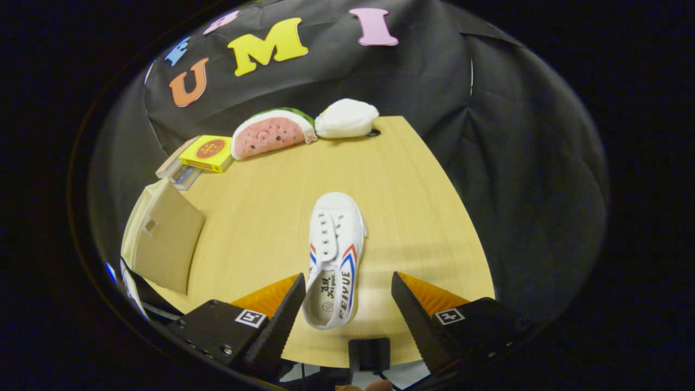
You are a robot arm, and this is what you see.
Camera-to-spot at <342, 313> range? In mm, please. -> 151 mm
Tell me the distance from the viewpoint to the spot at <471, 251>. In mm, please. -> 209 mm
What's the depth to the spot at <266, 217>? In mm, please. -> 319 mm
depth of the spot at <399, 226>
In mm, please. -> 269 mm
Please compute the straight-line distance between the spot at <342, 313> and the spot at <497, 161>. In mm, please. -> 711 mm
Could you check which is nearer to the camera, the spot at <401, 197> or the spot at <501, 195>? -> The spot at <401, 197>
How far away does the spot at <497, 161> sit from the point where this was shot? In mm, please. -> 473 mm
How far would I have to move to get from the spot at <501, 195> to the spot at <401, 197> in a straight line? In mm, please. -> 481 mm
